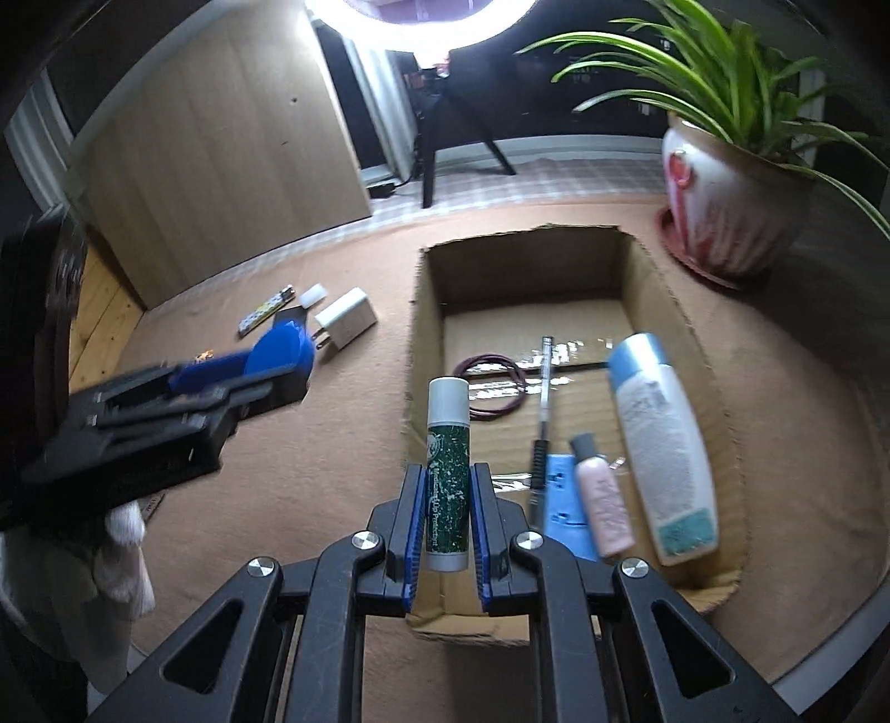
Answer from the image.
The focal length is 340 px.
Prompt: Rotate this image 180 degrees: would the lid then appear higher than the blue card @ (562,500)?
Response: no

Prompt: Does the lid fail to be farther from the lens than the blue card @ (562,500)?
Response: no

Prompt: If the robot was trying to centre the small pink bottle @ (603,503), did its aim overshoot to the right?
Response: no

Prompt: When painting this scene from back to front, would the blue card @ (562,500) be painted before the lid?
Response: no

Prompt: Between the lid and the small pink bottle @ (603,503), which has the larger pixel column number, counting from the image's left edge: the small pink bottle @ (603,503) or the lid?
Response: the small pink bottle

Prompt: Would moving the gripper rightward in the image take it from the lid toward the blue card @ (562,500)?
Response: yes

